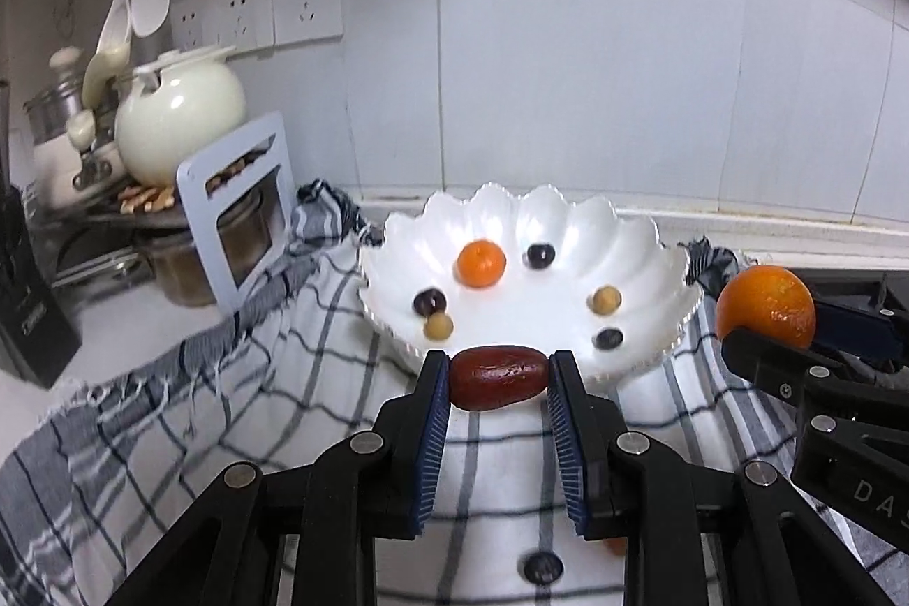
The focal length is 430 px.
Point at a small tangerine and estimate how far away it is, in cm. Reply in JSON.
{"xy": [480, 263], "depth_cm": 39.9}
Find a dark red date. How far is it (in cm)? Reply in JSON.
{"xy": [499, 375], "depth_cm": 11.3}
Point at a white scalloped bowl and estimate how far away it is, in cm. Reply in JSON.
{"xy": [635, 239], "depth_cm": 41.4}
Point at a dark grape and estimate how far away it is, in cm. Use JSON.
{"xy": [541, 566], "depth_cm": 18.6}
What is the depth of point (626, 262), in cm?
41.6
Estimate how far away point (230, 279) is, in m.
0.341
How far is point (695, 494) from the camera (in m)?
0.062
